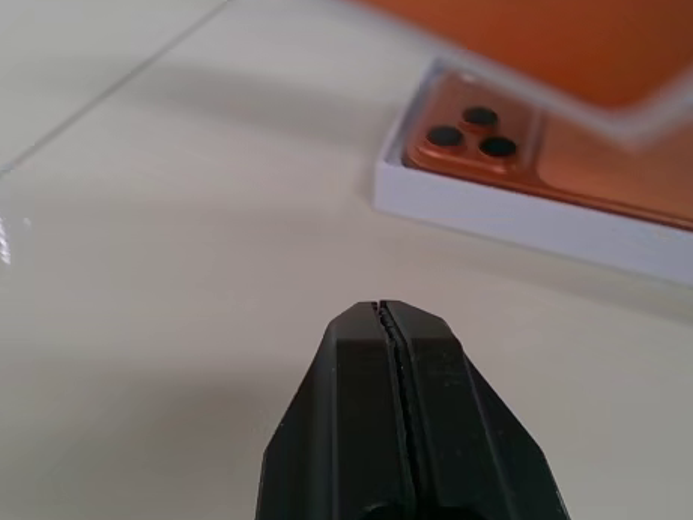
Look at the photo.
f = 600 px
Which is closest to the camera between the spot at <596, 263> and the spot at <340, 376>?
The spot at <340, 376>
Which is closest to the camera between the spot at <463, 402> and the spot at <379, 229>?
The spot at <463, 402>
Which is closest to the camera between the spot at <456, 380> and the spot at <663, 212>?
The spot at <456, 380>
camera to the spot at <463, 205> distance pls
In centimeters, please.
18.9 cm
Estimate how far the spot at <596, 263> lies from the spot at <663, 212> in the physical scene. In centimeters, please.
2.4 cm
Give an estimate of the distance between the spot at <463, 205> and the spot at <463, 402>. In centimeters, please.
12.8 cm
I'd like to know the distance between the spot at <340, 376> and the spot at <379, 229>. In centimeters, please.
12.9 cm
